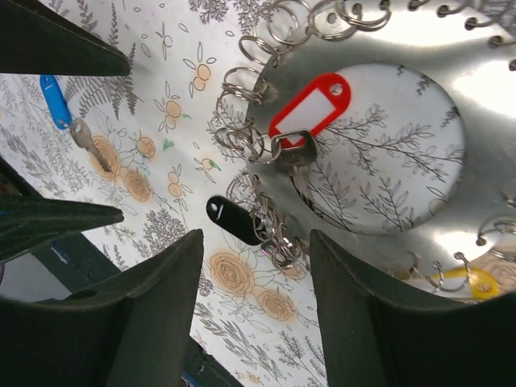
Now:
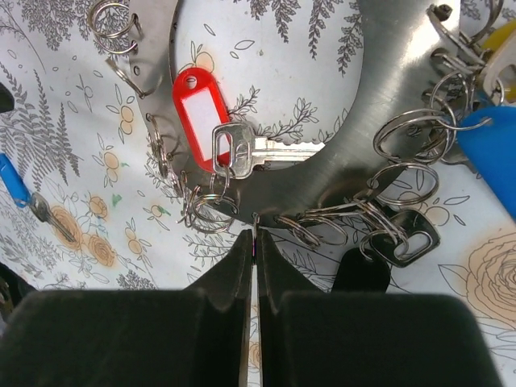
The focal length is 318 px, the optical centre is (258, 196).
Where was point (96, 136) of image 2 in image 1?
[163, 83]
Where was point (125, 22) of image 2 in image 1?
out of view
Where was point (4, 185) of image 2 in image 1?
[45, 102]
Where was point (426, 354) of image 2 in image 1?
on the gripper
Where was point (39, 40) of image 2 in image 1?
out of view
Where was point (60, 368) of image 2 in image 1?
on the gripper
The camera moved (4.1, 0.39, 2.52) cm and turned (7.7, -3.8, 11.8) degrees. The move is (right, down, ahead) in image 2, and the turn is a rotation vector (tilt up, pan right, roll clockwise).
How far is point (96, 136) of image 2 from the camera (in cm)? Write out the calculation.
Match in image 1: (163, 83)
Lens distortion: small
Corrected for the turn = (163, 83) rotated by (-7.7, 3.8, -11.8) degrees = (173, 149)
Disparity in x = 173 − 96 = 77 px
Pixels from centre = 173 − 258 = -85 px
Depth = (focal length × move right − pixels from centre × move ahead) / disparity = (318 × 4.1 − (-85) × 2.52) / 77 = (1303.8 − (-214.2)) / 77 = 1518 / 77 = 19.7 cm
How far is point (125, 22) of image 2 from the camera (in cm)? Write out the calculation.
Match in image 1: out of view, so can't triangulate
Depth by eye ≈ 15.4 cm
